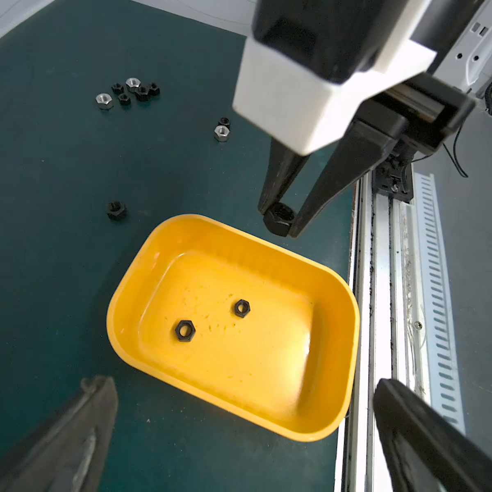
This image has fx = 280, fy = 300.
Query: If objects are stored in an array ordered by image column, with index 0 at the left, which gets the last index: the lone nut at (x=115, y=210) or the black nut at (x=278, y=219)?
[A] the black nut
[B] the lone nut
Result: [A]
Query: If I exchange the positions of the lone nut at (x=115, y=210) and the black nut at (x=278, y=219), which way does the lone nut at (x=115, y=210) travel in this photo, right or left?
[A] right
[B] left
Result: [A]
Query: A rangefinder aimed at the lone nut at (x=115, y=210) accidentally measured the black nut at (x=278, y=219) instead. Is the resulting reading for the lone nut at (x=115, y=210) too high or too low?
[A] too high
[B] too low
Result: [B]
